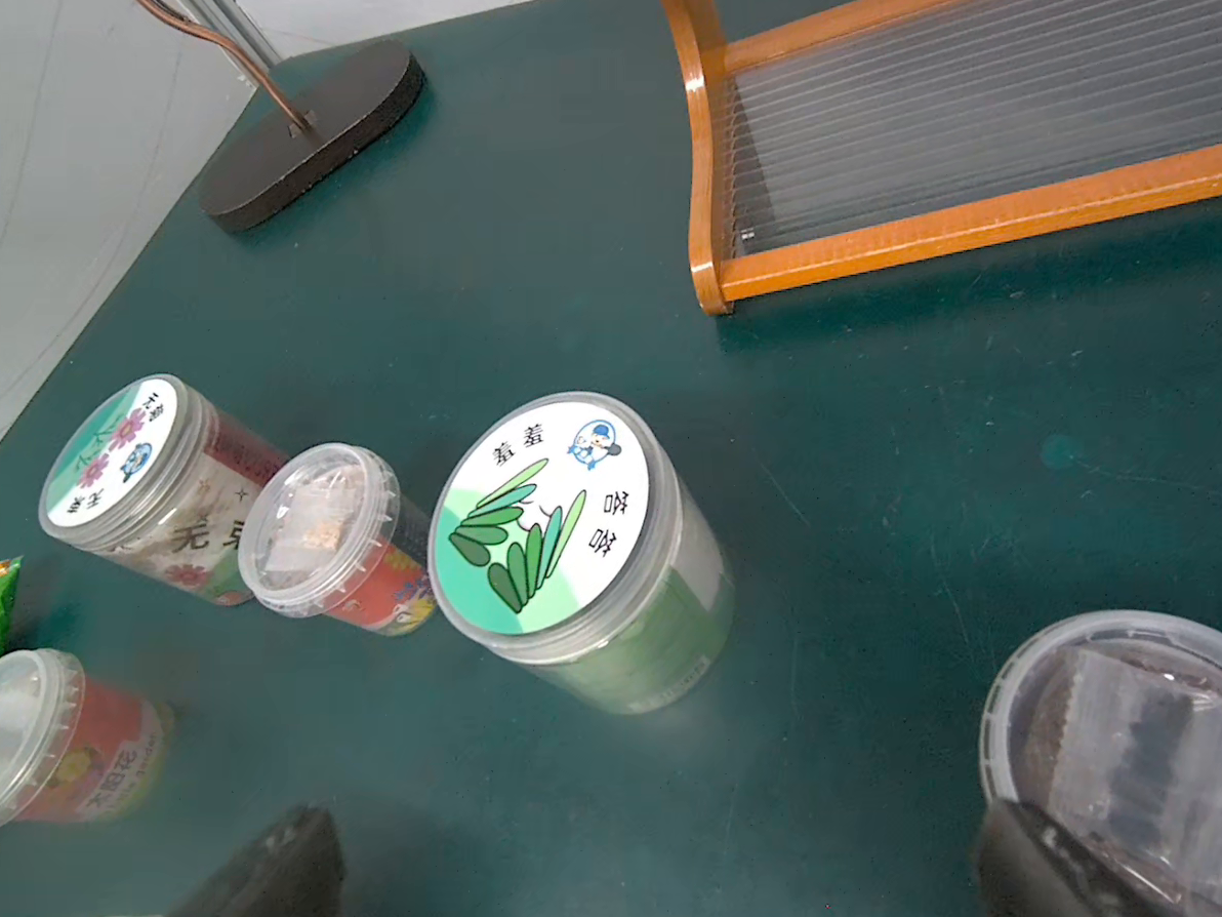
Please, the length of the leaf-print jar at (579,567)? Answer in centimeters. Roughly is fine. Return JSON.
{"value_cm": 12}
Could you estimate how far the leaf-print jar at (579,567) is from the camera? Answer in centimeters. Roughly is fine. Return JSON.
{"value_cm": 21}
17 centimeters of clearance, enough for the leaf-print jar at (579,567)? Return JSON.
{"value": true}
